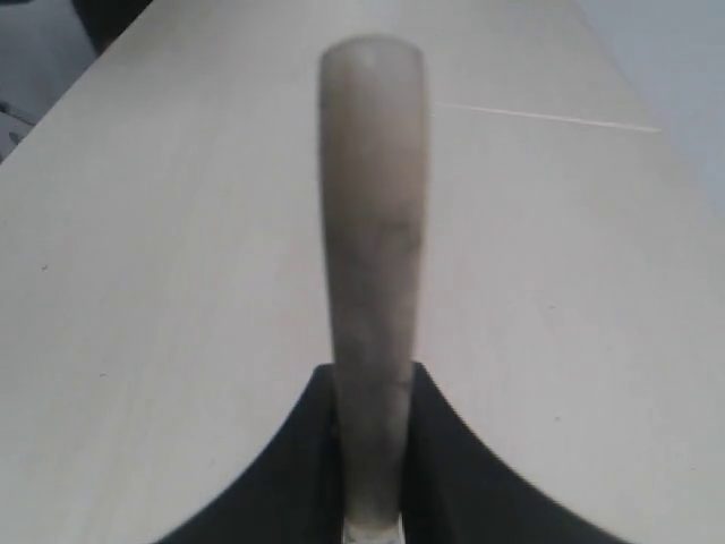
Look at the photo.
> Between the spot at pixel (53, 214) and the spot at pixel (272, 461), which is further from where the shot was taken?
spot at pixel (53, 214)
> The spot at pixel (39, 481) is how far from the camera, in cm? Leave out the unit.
32.0
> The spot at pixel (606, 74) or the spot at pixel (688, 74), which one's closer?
spot at pixel (688, 74)
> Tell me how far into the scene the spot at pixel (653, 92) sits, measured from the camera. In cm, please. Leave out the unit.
71.3
